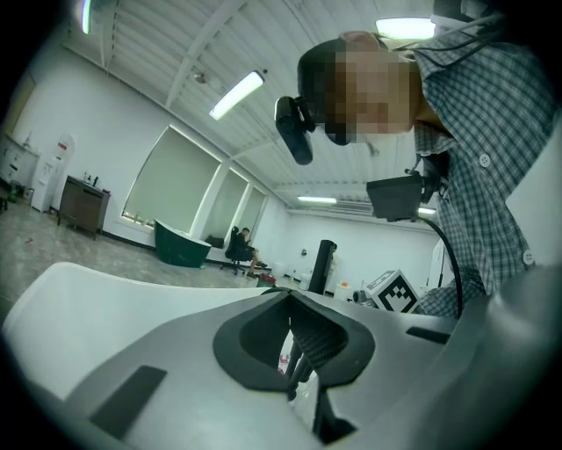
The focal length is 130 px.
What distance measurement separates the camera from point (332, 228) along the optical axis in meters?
4.535

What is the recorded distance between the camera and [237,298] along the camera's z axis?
920mm

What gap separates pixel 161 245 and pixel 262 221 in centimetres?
311.4

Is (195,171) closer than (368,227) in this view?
Yes

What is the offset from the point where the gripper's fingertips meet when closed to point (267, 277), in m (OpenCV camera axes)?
(-0.318, 0.953, 2.281)

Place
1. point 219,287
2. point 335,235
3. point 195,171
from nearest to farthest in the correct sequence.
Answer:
1. point 219,287
2. point 195,171
3. point 335,235

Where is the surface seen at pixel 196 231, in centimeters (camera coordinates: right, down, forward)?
(-226.3, 19.1, 305.5)

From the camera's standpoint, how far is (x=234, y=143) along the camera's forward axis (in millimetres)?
2974

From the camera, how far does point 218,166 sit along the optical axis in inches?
130.31

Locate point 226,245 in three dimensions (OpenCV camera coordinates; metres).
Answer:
(-1.713, 0.638, 3.717)

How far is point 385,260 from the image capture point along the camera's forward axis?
331.4cm

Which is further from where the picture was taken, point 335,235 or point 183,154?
point 335,235

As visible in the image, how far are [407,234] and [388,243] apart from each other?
653 millimetres

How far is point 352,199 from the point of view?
12.338 ft

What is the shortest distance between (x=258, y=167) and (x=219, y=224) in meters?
2.032

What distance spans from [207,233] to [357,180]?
4109mm

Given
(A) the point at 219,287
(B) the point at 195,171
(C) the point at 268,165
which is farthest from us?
(C) the point at 268,165

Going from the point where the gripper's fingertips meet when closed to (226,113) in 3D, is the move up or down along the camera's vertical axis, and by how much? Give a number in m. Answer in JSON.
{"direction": "up", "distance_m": 2.261}

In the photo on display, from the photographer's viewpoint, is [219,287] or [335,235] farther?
[335,235]

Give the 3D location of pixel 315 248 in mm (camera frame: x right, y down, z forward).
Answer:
(1152, 872, 4659)

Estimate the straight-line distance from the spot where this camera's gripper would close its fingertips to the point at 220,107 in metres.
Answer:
2.576

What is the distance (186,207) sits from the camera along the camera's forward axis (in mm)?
2873

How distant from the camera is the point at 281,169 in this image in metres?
3.510

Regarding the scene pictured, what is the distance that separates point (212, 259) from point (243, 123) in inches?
136.50

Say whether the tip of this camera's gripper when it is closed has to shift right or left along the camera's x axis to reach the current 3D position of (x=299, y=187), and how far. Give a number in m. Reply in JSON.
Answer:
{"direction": "right", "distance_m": 0.459}

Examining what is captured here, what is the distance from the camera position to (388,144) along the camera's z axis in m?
1.674

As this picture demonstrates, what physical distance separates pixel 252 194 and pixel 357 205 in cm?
327.1
